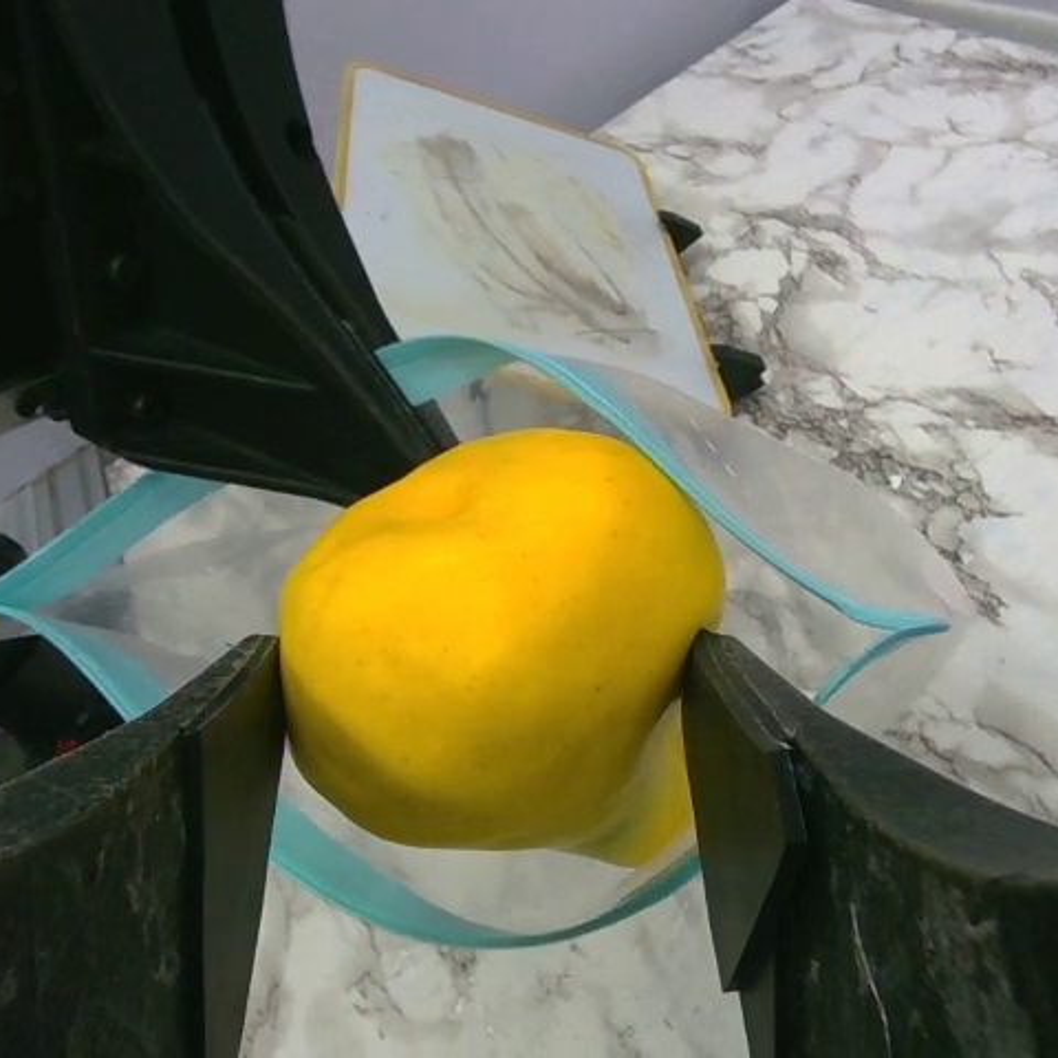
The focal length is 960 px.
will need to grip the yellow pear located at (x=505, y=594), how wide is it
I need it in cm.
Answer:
That'd be about 5.8 cm.
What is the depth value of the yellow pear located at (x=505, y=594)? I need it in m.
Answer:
Its depth is about 0.124 m.
